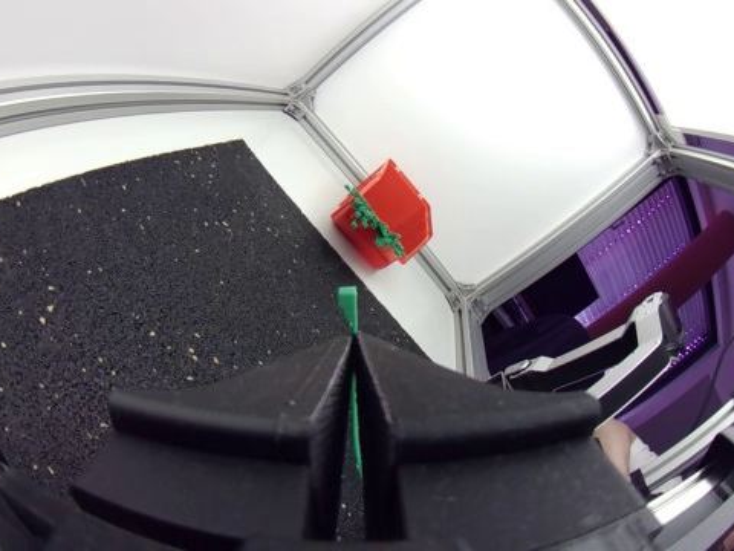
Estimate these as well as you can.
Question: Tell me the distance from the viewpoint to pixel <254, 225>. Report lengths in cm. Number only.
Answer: 40.2

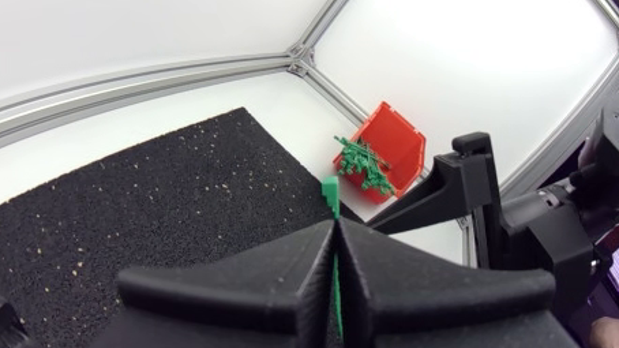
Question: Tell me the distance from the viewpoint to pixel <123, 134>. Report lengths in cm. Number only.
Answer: 36.6

